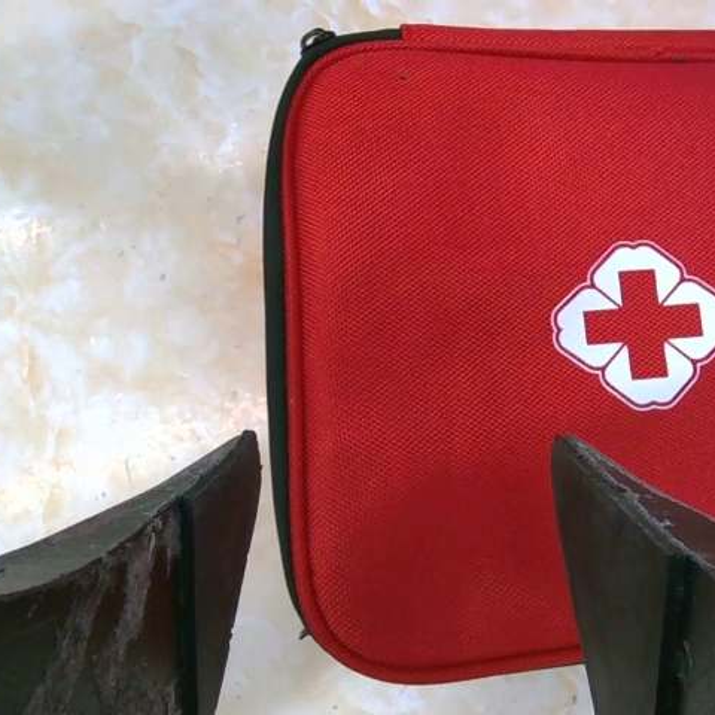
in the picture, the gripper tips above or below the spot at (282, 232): below
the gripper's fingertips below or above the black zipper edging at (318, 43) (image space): below
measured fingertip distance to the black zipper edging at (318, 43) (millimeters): 164
